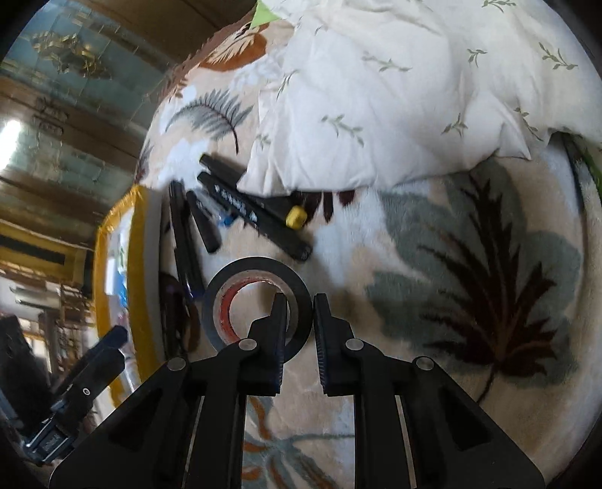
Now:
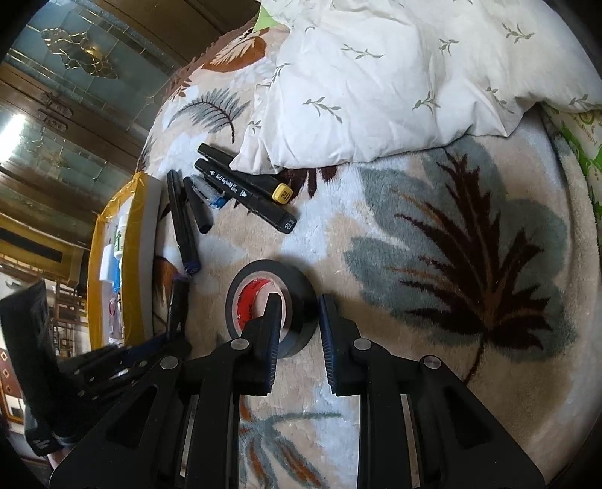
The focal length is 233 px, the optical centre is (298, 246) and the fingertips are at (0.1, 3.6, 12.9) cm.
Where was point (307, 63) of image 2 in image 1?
[320, 72]
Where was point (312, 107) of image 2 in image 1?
[330, 125]
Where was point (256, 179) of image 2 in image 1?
[266, 201]
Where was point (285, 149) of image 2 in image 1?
[299, 171]
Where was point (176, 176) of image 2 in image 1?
[178, 189]
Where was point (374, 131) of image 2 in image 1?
[399, 156]
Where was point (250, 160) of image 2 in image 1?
[259, 180]
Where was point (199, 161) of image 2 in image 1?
[202, 174]
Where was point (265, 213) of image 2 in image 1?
[278, 239]
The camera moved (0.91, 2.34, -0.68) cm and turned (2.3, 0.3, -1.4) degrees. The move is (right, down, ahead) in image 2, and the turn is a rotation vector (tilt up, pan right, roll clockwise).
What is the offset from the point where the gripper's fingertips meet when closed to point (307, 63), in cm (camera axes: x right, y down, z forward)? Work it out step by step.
Same point in image 1: (320, 72)
Lens distortion: too large to triangulate
Depth by eye: about 11.4 cm
Right of the camera: about 0.5 cm
Down from the camera: about -11.6 cm
Offset = (right, down, depth) - fingertips = (0.5, -11.6, 11.4) - (0.1, 3.6, 12.9) = (0.4, -15.2, -1.5) cm
If I closed now, would that point be between the fingertips? no
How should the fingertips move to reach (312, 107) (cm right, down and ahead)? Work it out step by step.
Same point in image 1: (330, 125)
Lens distortion: too large to triangulate
Depth by eye: about 12.3 cm
Right of the camera: about 0.8 cm
Down from the camera: about -8.5 cm
Offset = (right, down, depth) - fingertips = (0.8, -8.5, 12.3) - (0.1, 3.6, 12.9) = (0.7, -12.1, -0.6) cm
If I closed now, would that point be between the fingertips? no
